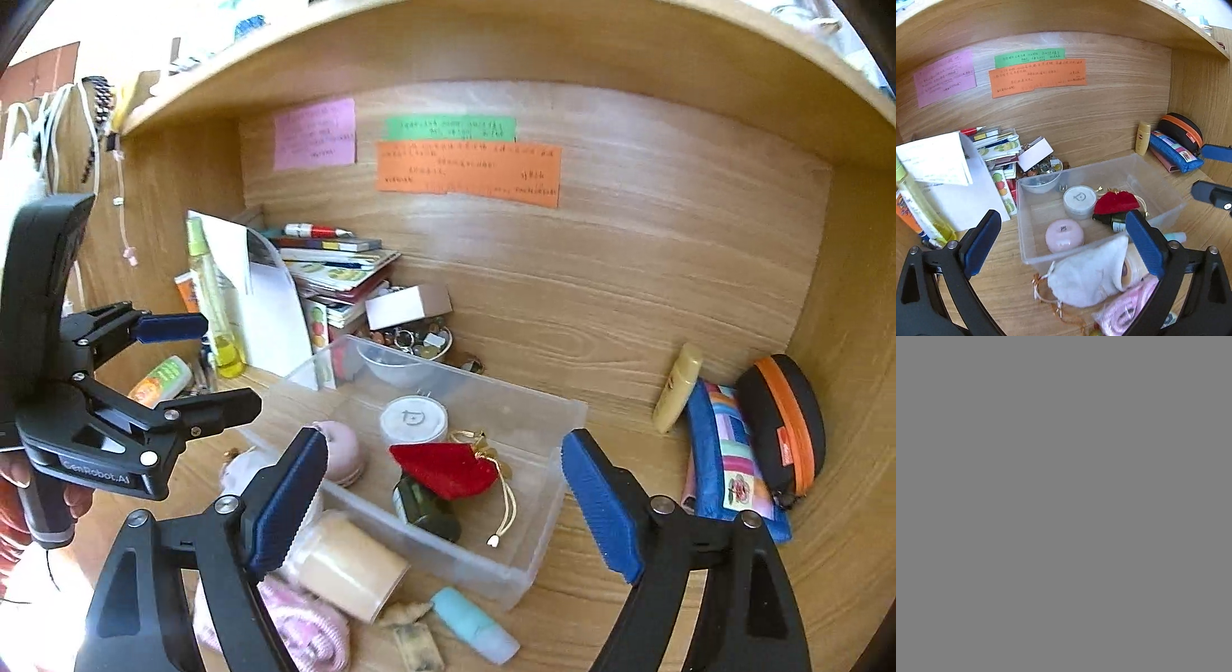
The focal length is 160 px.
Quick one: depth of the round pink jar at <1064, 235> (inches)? 8.5 inches.
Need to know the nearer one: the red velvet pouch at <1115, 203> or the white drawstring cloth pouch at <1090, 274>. The white drawstring cloth pouch.
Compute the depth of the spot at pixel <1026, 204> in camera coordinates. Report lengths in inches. 11.7 inches.
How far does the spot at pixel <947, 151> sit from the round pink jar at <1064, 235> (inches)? 7.5 inches.
